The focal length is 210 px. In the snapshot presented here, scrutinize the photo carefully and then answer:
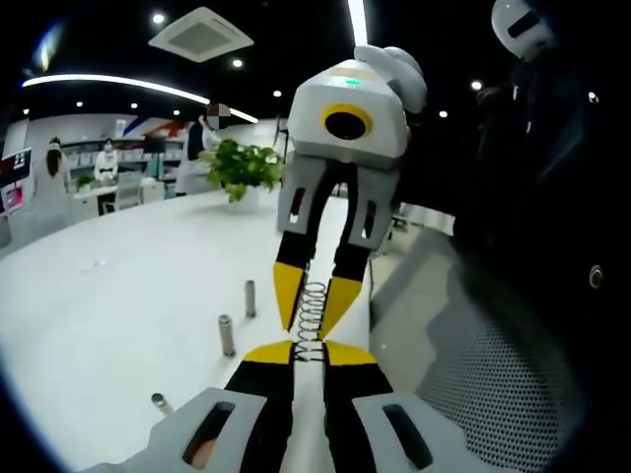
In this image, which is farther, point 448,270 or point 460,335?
point 448,270

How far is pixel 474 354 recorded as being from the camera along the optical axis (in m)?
0.122

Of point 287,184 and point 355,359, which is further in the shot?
point 287,184

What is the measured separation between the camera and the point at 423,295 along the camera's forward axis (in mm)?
250

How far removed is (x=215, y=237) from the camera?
0.573 m

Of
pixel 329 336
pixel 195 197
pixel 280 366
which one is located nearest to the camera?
pixel 280 366

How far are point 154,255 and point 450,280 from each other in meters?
0.586

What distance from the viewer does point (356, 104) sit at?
0.089 m

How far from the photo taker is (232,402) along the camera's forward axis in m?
0.048

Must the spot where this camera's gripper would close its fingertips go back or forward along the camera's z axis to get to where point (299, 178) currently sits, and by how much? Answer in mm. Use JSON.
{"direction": "forward", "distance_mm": 31}

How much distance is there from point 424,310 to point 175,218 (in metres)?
0.891

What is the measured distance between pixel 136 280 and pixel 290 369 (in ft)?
1.311

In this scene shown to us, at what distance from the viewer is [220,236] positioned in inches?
23.03

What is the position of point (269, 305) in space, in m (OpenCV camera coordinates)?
(-0.070, 0.098, 0.315)

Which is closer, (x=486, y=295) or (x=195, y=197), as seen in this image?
(x=486, y=295)

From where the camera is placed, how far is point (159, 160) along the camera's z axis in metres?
2.779

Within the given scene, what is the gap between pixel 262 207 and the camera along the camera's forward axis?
1.094 metres

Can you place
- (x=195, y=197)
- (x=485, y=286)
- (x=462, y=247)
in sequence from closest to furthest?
(x=485, y=286), (x=462, y=247), (x=195, y=197)

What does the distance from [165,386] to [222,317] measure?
110 millimetres

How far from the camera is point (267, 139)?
4231 millimetres

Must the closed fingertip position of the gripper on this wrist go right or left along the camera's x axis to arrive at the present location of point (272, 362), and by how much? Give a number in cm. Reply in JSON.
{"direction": "left", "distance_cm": 2.2}

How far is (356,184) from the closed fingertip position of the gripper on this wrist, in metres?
0.109

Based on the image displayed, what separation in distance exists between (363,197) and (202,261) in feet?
1.320

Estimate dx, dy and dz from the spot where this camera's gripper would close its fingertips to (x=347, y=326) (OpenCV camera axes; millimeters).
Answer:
(47, 65, 177)

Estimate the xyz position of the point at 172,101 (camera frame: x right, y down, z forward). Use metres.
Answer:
(-3.095, -3.123, 2.954)

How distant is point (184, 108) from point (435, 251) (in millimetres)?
5289

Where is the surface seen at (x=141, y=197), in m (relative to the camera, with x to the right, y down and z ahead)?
(-2.314, -0.623, 2.050)
